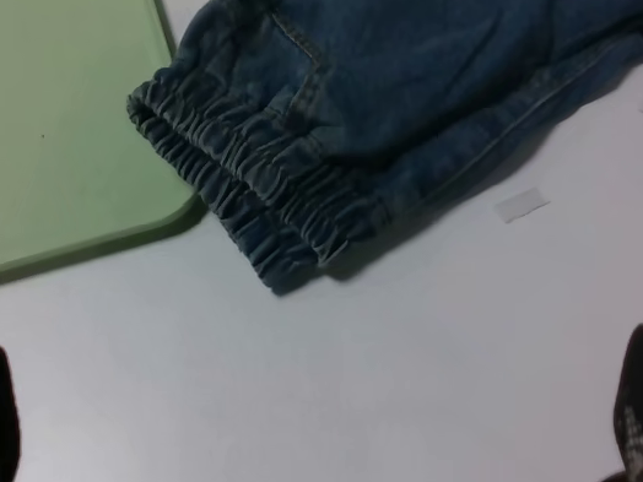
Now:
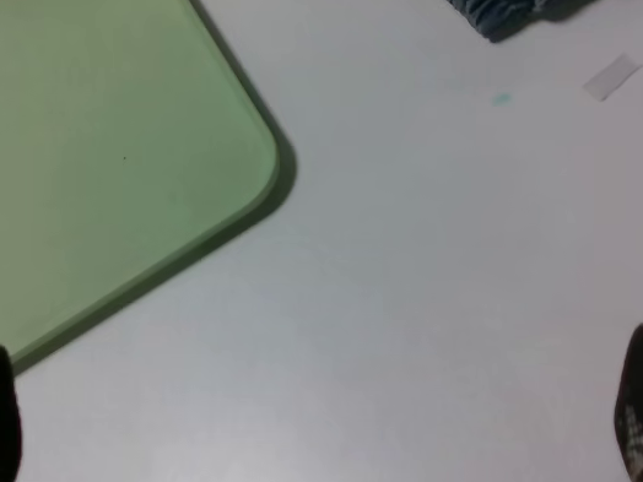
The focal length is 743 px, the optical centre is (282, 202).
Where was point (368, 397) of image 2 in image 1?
[225, 439]
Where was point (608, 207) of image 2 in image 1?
[488, 317]
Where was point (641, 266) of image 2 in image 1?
[504, 379]
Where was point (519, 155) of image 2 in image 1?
[424, 247]
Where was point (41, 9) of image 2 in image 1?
out of view
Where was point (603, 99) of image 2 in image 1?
[508, 219]
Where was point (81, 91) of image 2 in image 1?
[16, 54]
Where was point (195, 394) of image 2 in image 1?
[50, 392]
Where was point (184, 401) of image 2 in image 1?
[36, 397]
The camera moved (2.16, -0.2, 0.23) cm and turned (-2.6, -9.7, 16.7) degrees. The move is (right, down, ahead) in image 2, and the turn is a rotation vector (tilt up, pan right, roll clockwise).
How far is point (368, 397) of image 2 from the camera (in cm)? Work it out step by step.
In image 1: (225, 439)
Lens distortion: small
Without the rotation = (225, 439) rotated by (2.6, 9.7, -16.7) degrees = (415, 393)
Shift in x = 415 − 368 = 47 px
Pixels from centre = 415 − 282 = 133 px
Depth = (focal length × move right − pixels from centre × move ahead) ÷ shift = (743 × 2.16 − 133 × 0.23) ÷ 47 = (1604.88 − 30.59) ÷ 47 = 1574.29 ÷ 47 = 33.5 cm
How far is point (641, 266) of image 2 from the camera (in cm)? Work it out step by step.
In image 1: (504, 379)
Lens distortion: small
Without the rotation = (504, 379) rotated by (2.6, 9.7, -16.7) degrees = (686, 261)
Shift in x = 686 − 641 = 45 px
Pixels from centre = 686 − 282 = 404 px
Depth = (focal length × move right − pixels from centre × move ahead) ÷ shift = (743 × 2.16 − 404 × 0.23) ÷ 45 = (1604.88 − 92.92) ÷ 45 = 1511.96 ÷ 45 = 33.6 cm
